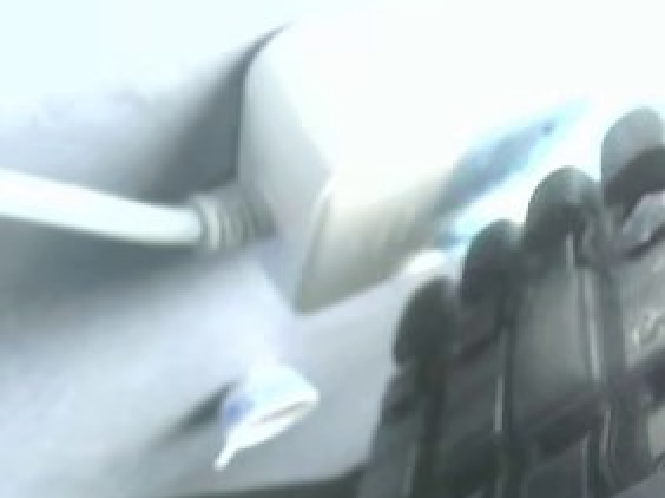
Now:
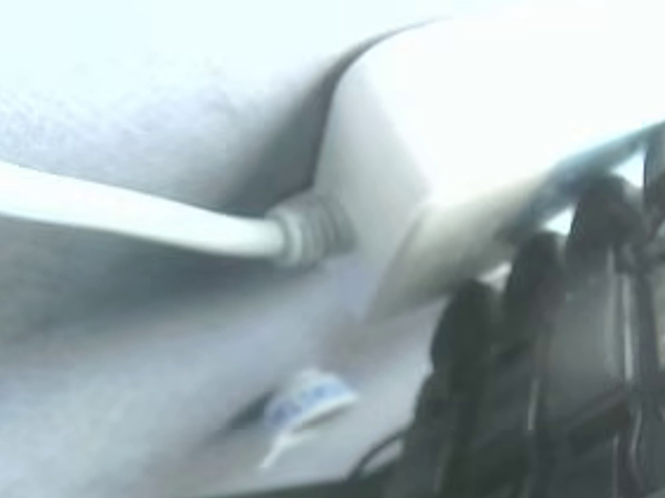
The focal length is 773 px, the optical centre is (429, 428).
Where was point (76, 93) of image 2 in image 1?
out of view
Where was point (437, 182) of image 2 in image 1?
[338, 165]
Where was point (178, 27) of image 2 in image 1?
[72, 16]
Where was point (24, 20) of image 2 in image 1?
out of view
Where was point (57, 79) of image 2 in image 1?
out of view
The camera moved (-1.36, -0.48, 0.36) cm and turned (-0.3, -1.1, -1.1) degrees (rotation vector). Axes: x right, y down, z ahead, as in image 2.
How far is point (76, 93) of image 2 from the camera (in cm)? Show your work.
Same point in image 1: out of view, so can't triangulate
Depth by eye ≈ 11.6 cm
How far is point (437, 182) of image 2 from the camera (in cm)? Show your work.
Same point in image 1: (338, 165)
Lens distortion: small
Without the rotation = (338, 165) rotated by (0.3, 1.1, 1.1) degrees = (358, 159)
Parallax in x = 358 - 437 = -79 px
Pixels from centre = 358 - 429 = -71 px
Depth = (focal length · move right - pixels from centre · move ahead) / parallax = (773 · (-1.36) - (-71) · 0.36) / (-79) = (-1051.28 - (-25.56)) / (-79) = -1025.72 / (-79) = 13.0 cm
